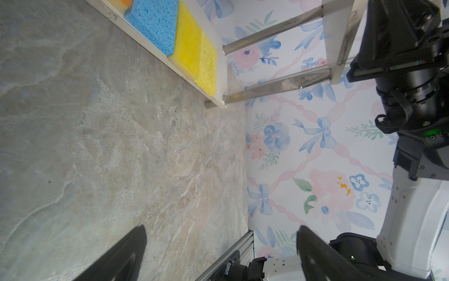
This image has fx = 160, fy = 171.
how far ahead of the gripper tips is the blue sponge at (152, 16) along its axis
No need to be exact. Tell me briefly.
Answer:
23 centimeters forward.
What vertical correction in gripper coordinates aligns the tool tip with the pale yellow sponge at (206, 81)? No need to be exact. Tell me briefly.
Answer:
Go 5 centimeters up.
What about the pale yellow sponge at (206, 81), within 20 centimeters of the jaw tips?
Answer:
No.
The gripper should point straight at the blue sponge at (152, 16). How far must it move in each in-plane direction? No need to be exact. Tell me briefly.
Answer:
Move the gripper 10 centimeters left and 14 centimeters up.
